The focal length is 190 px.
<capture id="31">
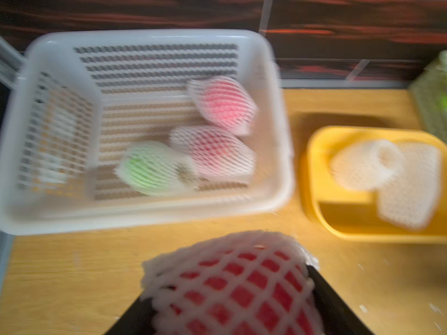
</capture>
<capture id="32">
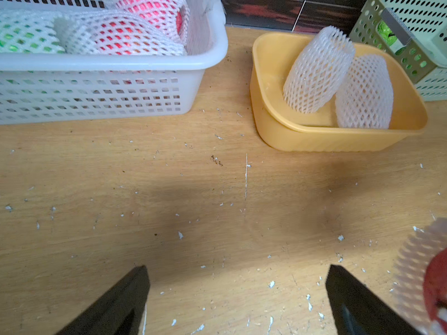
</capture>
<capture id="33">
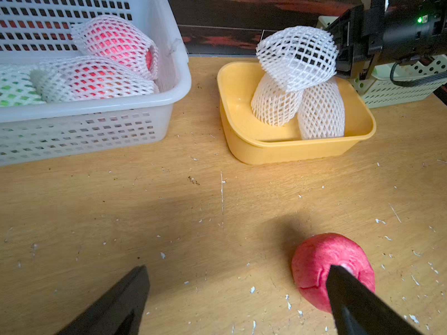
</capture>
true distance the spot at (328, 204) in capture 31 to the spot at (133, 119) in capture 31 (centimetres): 38.5
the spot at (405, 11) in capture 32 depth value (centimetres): 39.0
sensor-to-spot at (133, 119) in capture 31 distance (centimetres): 36.2
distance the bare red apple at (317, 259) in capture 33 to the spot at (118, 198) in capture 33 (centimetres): 22.9
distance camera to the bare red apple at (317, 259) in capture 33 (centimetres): 17.0
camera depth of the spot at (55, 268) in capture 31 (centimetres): 29.8
